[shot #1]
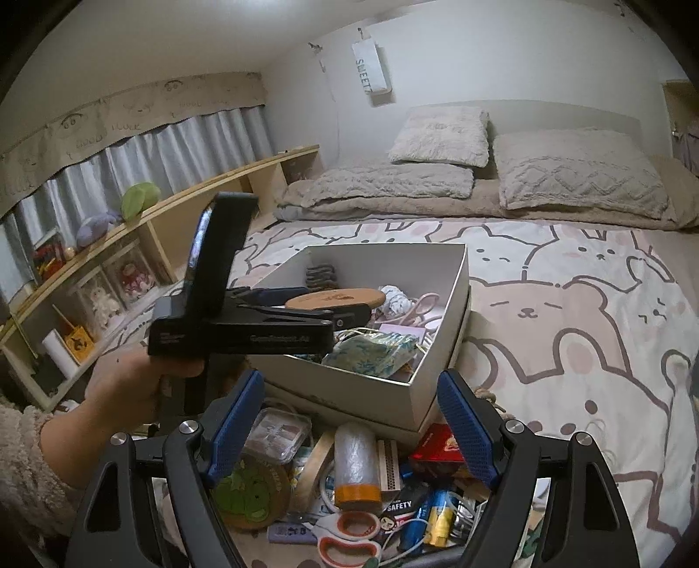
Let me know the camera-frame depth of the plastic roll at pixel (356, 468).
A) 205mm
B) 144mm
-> A)
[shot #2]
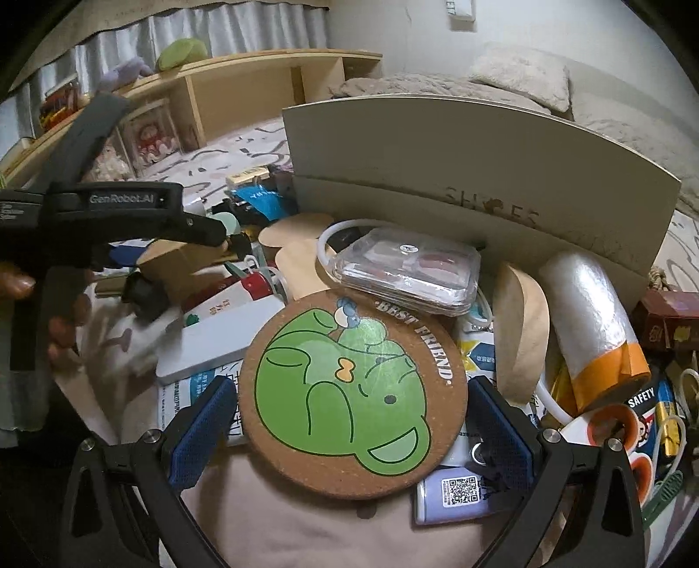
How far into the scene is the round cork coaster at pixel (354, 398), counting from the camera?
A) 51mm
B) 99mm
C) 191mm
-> B)
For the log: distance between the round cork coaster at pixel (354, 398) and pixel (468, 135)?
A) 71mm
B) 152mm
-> B)
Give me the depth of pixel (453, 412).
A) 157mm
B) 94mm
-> B)
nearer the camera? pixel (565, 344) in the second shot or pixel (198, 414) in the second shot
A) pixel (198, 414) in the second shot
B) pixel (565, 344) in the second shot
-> A)
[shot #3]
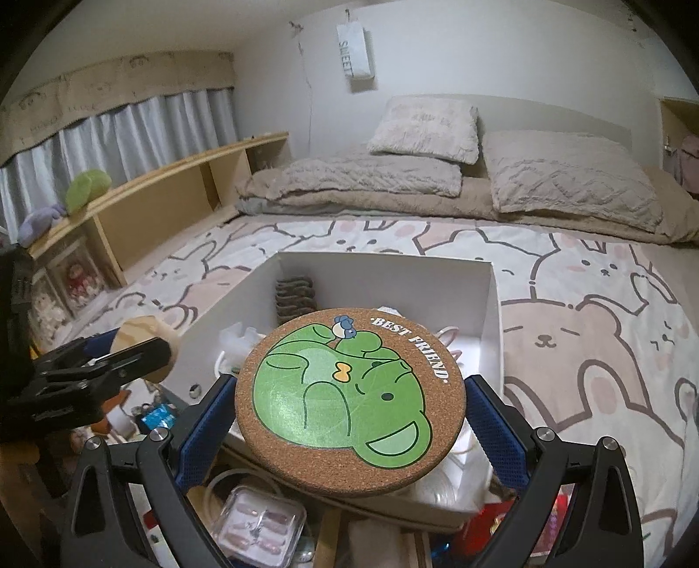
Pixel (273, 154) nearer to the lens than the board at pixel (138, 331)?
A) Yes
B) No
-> B)
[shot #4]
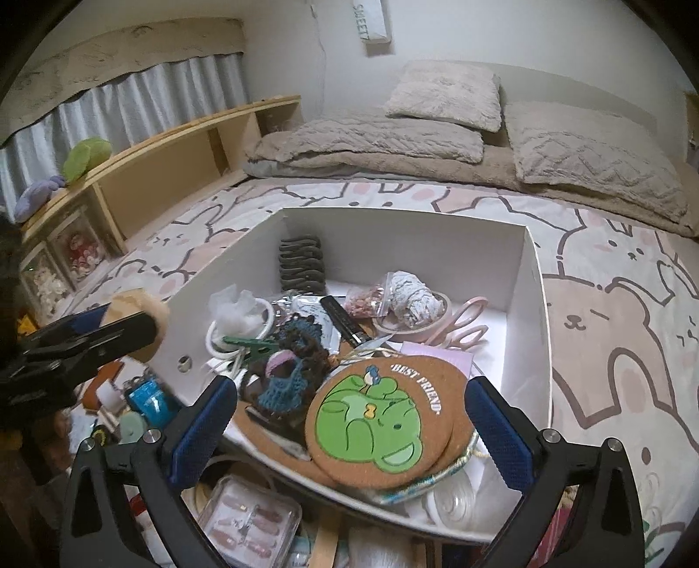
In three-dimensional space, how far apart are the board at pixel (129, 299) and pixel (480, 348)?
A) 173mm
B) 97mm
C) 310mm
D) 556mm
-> C)
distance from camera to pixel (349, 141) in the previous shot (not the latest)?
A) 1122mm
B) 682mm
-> A)
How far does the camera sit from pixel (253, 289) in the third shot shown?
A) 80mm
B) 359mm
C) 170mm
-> B)
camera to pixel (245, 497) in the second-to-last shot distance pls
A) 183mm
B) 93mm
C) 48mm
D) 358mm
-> A)
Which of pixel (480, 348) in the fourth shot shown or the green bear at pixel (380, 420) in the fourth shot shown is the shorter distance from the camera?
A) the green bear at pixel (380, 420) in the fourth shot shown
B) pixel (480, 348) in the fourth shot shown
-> A)
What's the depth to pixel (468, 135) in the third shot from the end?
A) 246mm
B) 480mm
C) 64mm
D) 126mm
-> D)
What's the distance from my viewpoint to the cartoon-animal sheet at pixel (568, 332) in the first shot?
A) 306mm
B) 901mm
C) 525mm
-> A)
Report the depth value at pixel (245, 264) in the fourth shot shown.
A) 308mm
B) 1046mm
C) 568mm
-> A)
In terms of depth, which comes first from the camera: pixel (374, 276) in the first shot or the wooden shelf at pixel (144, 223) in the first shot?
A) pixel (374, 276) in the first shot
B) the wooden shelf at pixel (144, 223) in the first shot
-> A)
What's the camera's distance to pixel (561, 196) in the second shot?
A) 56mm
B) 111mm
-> B)
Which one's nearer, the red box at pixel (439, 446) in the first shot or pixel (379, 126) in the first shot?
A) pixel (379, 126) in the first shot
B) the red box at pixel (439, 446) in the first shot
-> B)
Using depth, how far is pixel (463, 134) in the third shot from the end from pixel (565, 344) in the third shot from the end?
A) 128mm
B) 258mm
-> A)
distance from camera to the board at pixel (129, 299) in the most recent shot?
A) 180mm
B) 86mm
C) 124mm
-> C)
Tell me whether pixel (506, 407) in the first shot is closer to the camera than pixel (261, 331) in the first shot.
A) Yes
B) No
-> B)
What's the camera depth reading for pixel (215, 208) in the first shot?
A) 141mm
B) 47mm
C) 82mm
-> A)
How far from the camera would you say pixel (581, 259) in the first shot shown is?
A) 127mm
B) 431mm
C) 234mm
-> B)
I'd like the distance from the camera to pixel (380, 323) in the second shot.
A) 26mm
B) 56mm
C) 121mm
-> C)
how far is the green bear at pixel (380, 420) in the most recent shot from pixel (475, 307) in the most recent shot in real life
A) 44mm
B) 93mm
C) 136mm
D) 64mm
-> C)
